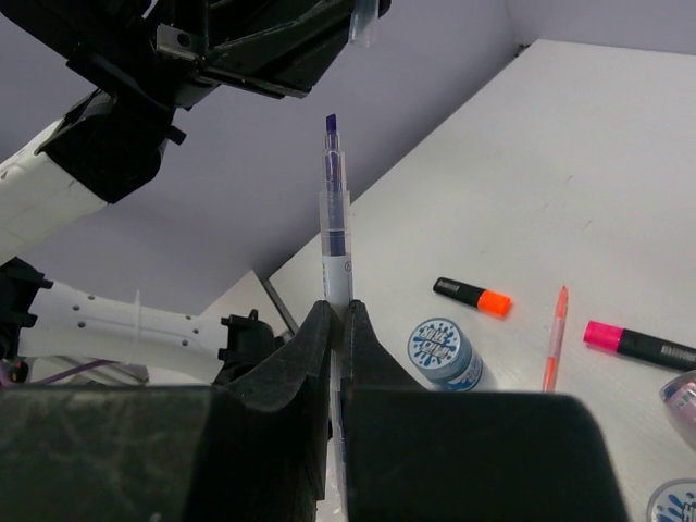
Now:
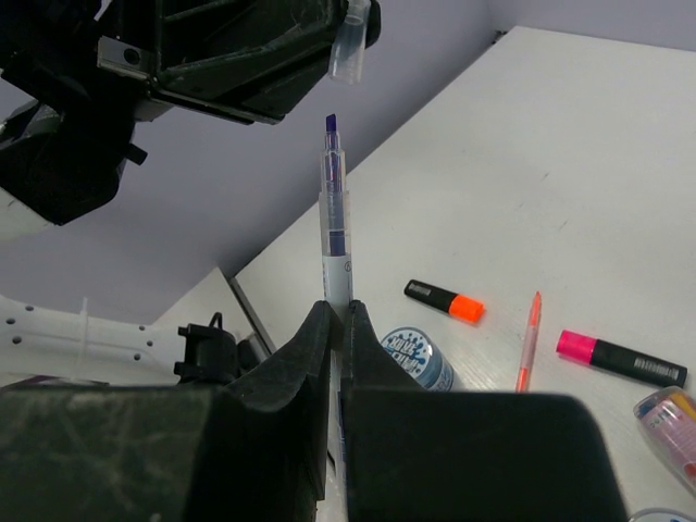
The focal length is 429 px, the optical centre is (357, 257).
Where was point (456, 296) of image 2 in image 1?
[484, 291]
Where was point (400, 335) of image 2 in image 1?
[431, 325]
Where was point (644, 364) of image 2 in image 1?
[671, 351]
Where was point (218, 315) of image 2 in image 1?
[254, 312]
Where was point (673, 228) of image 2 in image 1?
out of view
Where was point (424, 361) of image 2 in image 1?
[455, 349]
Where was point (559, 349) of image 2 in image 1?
[586, 339]
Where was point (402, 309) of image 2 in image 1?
[432, 304]
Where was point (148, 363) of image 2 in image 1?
[195, 349]
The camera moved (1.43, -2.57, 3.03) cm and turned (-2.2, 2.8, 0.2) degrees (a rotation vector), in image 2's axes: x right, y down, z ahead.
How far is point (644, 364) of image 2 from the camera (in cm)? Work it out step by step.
In image 1: (671, 351)
Lens distortion: small
Without the rotation = (671, 351) rotated by (2.2, -2.8, -0.2) degrees = (638, 330)
Disparity in y = 330 - 364 = -34 px
Pixels from centre = 330 - 257 = 73 px
Depth = (focal length × move down - pixels from centre × move ahead) / disparity = (429 × (-2.57) - 73 × 3.03) / (-34) = (-1102.53 - 221.19) / (-34) = -1323.72 / (-34) = 38.9 cm
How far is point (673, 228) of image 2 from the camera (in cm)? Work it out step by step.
In image 1: out of view, so can't triangulate
Estimated depth ≈ 45.2 cm
